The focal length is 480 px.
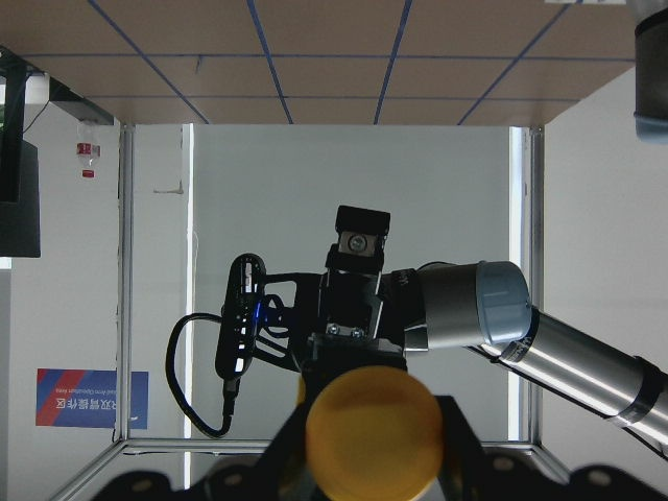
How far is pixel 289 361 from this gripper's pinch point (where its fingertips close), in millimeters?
167

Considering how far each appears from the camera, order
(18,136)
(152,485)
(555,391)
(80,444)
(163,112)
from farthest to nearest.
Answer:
(80,444) → (163,112) → (18,136) → (555,391) → (152,485)

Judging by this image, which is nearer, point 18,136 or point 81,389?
point 18,136

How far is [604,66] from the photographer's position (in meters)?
0.966

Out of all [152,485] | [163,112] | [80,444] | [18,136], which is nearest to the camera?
[152,485]

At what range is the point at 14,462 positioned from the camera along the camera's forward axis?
2292 millimetres

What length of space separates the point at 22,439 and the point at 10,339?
0.483 meters

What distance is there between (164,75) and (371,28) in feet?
1.549

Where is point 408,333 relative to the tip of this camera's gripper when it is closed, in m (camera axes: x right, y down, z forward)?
(0.050, 0.016, 0.267)

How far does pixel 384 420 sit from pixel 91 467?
1.285 m

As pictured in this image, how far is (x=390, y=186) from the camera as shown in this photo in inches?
92.52

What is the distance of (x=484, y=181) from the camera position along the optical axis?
92.38 inches

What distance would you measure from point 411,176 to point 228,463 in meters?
2.299

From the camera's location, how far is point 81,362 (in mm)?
2300

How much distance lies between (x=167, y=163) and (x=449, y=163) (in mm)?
1377

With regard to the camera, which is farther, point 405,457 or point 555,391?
point 555,391

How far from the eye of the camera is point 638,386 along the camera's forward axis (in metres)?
0.540

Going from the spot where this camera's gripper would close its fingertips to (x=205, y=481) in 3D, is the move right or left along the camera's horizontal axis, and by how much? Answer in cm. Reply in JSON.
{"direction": "left", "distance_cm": 4.1}

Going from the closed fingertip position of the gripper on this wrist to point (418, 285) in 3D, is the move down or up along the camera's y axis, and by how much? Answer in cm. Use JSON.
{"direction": "up", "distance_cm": 2.6}

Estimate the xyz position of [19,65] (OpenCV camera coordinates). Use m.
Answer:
(-0.717, -0.407, 1.070)

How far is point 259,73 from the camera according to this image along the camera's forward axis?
3.296 feet

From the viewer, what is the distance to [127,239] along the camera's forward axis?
1.307 metres

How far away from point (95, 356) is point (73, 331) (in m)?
0.161

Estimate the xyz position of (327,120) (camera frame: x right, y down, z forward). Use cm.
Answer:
(-3.7, -35.7, 136.0)

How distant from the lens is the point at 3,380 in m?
2.300

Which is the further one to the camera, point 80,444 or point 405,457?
point 80,444

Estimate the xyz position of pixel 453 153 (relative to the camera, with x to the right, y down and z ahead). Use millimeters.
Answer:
(551, -455, 2350)
